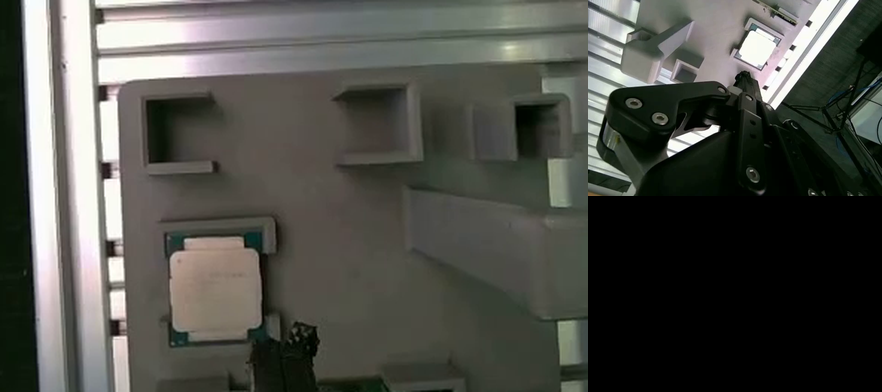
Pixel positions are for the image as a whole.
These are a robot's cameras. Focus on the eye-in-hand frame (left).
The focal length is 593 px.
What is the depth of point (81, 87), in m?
0.305
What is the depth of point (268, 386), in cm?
13.3
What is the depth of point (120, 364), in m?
0.299
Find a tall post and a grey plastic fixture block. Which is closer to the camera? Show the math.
Tall post: at (520, 245), depth ≈ 16.7 cm
Grey plastic fixture block: at (363, 215), depth ≈ 29.9 cm
Compare the depths: 16.7 < 29.9
Closer: tall post
